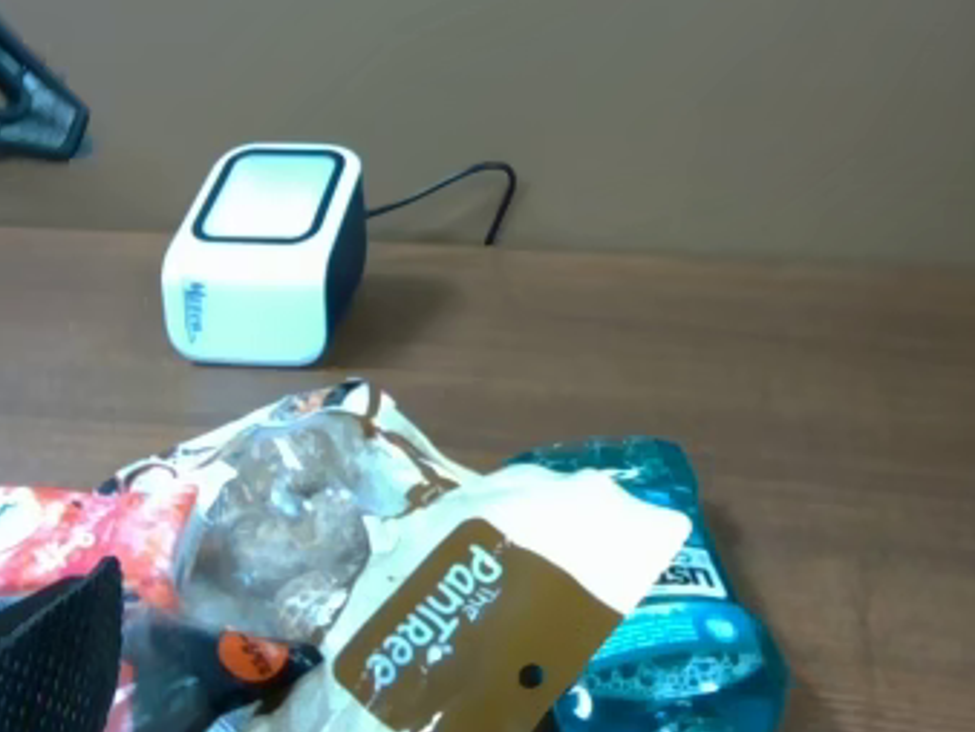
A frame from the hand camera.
Along the gripper's pointing direction, the white barcode scanner lies ahead of the fingertips by fifteen inches.
The white printed label @ x=687, y=583 is positioned to the gripper's right.
To center on the white barcode scanner, the arm must translate left.
